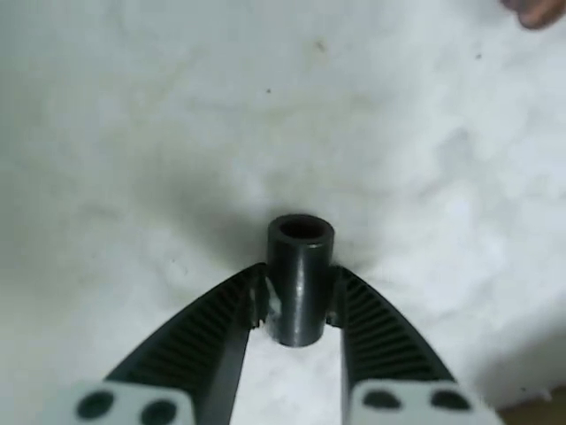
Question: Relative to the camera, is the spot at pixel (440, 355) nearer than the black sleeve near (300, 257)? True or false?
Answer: false

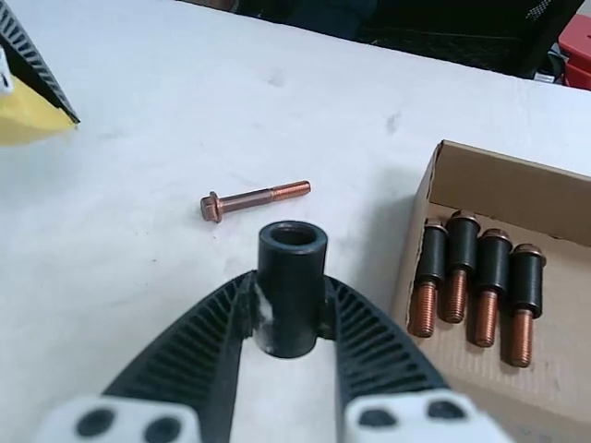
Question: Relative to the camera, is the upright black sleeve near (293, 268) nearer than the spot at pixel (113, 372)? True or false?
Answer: true

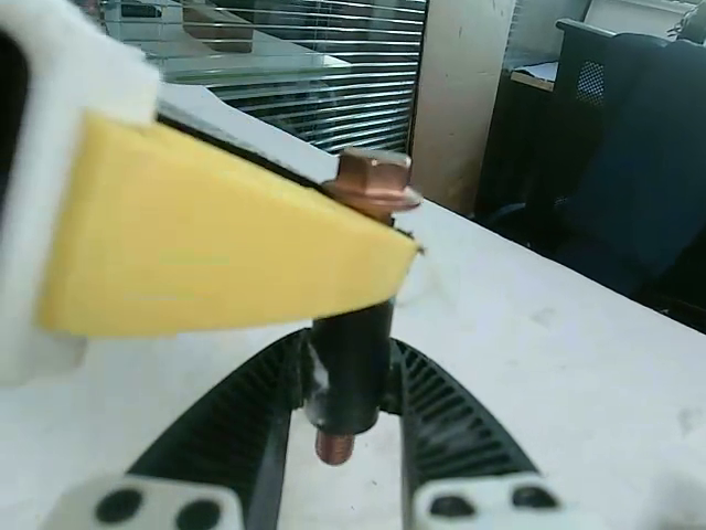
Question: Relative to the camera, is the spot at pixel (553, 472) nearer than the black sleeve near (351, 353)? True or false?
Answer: false

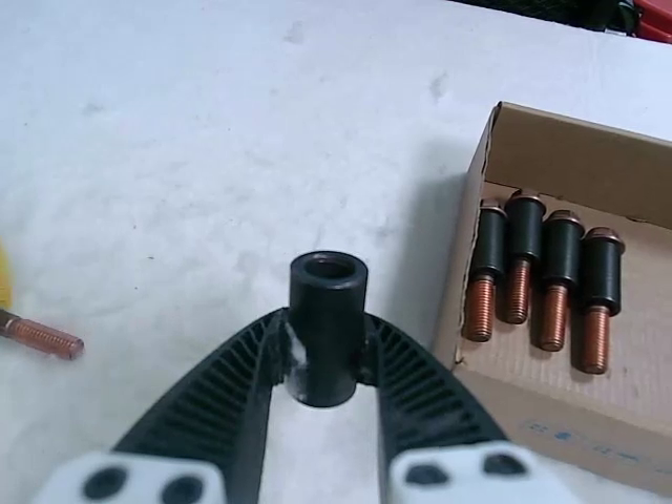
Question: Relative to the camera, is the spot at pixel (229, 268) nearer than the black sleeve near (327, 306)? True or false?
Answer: false

